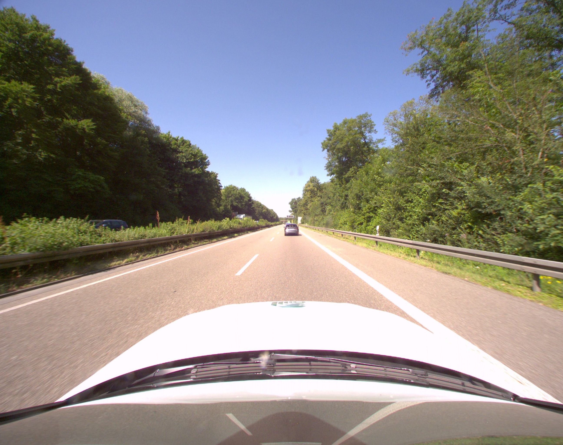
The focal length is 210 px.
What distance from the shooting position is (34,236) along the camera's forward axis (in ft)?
20.2

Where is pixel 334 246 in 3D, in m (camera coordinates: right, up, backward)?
(3.08, -1.54, -13.15)

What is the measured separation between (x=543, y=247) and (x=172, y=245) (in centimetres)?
1499

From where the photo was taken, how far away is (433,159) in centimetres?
959

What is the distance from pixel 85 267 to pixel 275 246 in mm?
8968

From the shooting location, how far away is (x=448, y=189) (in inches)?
407

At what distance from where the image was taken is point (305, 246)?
42.9 ft

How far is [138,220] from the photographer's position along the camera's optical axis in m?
33.4

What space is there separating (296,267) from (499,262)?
5.19 metres

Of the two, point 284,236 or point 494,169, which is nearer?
point 494,169

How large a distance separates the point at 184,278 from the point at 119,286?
144cm

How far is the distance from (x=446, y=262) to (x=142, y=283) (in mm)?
9388

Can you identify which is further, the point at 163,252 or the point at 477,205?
the point at 163,252

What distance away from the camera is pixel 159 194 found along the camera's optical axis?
39609 mm

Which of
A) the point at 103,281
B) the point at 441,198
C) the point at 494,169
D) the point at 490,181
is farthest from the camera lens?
the point at 441,198

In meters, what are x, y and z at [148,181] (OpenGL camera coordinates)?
(-21.82, 6.22, -33.63)

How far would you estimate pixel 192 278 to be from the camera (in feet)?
19.2

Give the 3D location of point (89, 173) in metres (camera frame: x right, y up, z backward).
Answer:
(-20.48, 4.87, -22.02)

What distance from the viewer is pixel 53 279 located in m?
5.62

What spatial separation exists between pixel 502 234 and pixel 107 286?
10.7 m

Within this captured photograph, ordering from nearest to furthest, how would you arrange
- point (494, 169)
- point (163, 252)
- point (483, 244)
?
1. point (483, 244)
2. point (494, 169)
3. point (163, 252)

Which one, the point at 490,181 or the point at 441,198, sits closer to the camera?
the point at 490,181

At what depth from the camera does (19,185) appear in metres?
19.9
